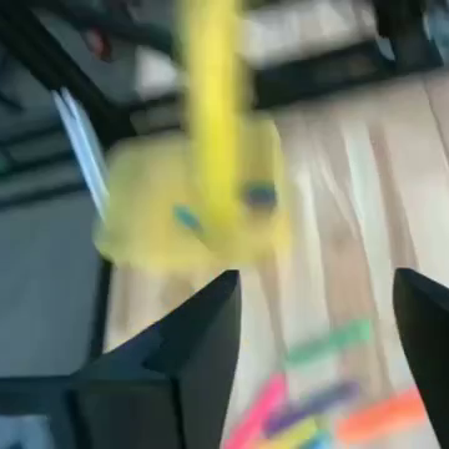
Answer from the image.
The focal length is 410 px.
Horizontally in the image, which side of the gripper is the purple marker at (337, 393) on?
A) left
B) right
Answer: B
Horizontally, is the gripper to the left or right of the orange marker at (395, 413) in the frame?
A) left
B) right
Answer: A
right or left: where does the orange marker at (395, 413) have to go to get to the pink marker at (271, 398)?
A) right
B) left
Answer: B
